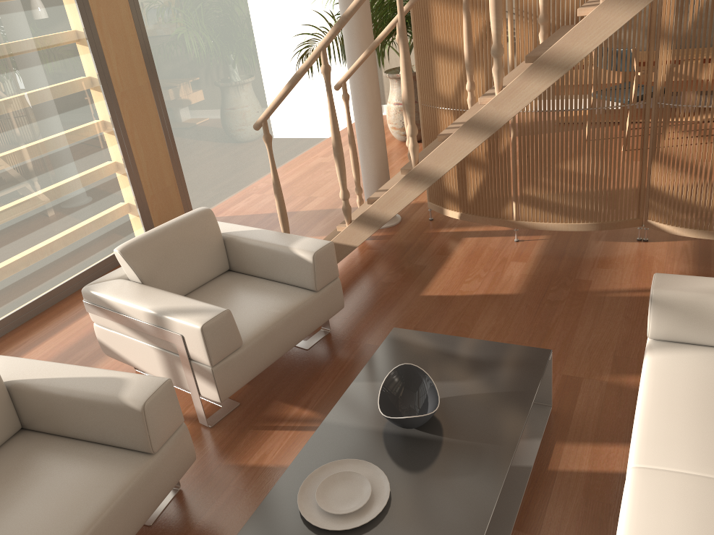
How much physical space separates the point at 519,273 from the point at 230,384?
191 centimetres

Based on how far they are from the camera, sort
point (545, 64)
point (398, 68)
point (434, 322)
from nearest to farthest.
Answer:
1. point (545, 64)
2. point (434, 322)
3. point (398, 68)

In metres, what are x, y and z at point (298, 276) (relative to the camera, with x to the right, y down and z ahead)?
(-0.29, 0.04, 3.18)

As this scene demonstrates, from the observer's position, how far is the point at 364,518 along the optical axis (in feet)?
6.35

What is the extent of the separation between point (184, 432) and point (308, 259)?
1.06m

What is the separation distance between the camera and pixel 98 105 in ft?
14.7

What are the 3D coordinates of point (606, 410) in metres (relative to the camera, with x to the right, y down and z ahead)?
(1.04, 0.59, 2.67)

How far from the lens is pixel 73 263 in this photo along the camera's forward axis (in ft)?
14.5

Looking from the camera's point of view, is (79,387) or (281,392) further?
(281,392)

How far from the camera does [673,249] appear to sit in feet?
12.6

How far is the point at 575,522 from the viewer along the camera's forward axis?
2194 mm

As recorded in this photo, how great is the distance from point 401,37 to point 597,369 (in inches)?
68.3

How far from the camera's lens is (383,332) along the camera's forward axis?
3.44 m

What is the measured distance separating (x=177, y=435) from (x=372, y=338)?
1318mm

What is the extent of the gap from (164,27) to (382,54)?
2.15 m

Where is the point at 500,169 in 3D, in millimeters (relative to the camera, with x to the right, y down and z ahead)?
(915, -623, 4071)

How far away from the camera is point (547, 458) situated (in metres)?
2.47

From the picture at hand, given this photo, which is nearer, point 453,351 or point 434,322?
point 453,351

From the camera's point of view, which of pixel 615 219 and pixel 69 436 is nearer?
pixel 69 436

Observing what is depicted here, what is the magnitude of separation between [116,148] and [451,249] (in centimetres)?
252

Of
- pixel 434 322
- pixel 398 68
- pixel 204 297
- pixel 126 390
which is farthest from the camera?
pixel 398 68

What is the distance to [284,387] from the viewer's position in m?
3.12

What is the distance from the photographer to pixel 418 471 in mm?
2093
